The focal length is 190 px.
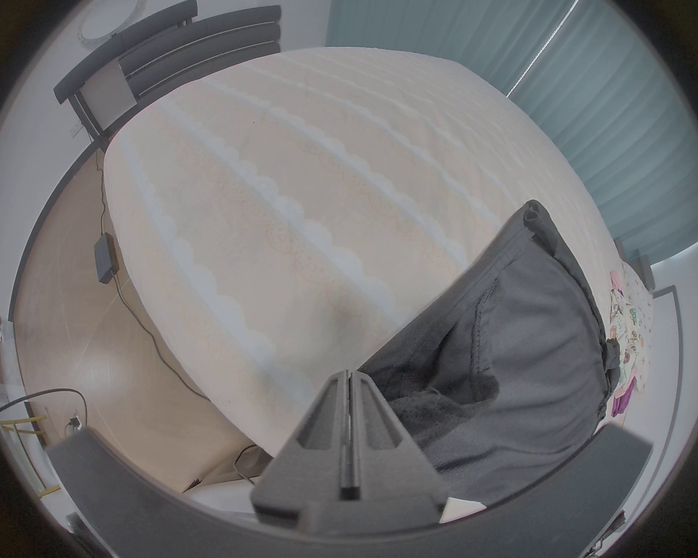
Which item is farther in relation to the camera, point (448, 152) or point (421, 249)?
point (448, 152)

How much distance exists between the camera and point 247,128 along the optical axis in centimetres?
14.4

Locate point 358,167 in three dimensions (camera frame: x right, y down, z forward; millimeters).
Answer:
(9, -97, 150)

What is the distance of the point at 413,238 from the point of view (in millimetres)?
141

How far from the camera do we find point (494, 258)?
13.7 centimetres

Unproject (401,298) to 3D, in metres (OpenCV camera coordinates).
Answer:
(0.036, 0.013, 0.125)

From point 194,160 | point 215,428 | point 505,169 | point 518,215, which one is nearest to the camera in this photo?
point 215,428

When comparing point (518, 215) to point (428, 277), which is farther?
point (518, 215)

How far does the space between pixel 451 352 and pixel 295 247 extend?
0.129 m

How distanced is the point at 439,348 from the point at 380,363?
0.046m

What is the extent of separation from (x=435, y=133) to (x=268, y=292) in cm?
26.5

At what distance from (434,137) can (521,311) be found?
0.721ft

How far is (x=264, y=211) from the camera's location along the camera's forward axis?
124 mm

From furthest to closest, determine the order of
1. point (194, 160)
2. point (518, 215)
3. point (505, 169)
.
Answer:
point (505, 169) → point (518, 215) → point (194, 160)

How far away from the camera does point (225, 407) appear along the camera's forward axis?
0.089m

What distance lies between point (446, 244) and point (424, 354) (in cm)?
9.0

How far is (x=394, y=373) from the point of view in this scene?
0.104 metres

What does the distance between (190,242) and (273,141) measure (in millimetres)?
115

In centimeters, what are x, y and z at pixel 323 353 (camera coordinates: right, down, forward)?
(-1.5, 4.4, 10.8)

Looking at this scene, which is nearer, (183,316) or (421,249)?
(183,316)

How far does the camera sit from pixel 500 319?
0.133 meters

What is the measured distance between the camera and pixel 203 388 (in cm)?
8.9

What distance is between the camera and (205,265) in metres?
0.108
